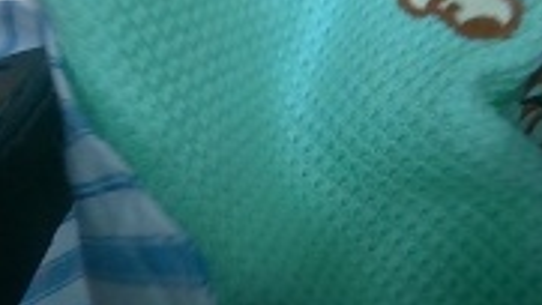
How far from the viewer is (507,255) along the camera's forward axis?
84mm

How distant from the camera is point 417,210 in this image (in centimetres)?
8.7

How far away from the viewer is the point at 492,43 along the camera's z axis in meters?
0.093

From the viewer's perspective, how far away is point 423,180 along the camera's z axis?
8.7 cm

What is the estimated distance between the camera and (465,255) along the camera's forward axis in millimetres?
85
